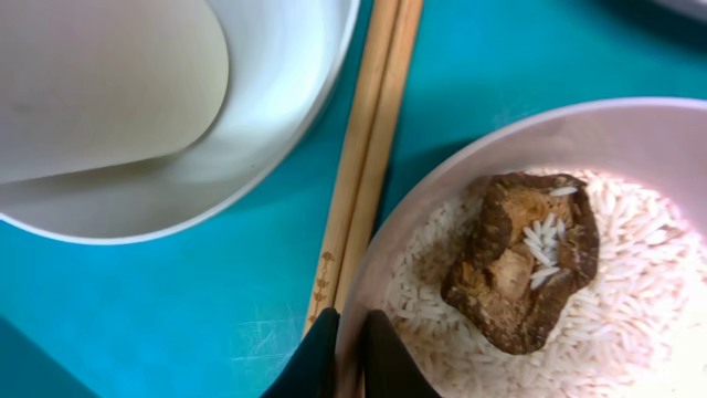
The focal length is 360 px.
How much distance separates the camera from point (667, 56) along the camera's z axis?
100 mm

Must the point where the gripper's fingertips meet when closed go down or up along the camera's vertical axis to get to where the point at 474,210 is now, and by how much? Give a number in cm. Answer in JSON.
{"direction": "up", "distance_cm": 3.1}

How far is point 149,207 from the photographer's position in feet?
0.326

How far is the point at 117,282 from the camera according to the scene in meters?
0.132

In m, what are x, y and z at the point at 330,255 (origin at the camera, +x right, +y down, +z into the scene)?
(-0.006, 0.019, 0.116)

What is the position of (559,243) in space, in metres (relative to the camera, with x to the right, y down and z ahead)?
(0.054, 0.012, 0.091)

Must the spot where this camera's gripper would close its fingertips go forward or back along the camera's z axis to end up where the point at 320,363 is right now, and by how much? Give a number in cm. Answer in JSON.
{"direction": "back", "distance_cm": 3.0}

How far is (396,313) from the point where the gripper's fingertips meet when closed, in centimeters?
1.4

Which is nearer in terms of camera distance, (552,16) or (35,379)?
(552,16)

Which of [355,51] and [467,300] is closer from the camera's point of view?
[467,300]

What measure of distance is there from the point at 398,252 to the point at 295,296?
0.142 feet

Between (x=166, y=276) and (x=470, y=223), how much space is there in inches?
4.18

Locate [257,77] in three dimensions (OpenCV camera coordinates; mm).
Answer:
(-30, -39, 116)

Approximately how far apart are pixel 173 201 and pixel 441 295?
8.0 cm

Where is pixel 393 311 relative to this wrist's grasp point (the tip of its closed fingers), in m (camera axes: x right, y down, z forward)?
(0.012, -0.003, 0.006)

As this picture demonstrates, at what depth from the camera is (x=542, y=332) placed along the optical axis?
0.091m

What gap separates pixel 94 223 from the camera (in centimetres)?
8.9

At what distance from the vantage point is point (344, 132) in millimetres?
115

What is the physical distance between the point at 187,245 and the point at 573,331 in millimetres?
125

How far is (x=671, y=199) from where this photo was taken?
0.313 ft

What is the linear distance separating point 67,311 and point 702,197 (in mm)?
208

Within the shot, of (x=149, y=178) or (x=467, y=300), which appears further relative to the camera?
(x=149, y=178)

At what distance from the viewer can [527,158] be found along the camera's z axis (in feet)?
0.308

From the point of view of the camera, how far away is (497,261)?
0.092 meters
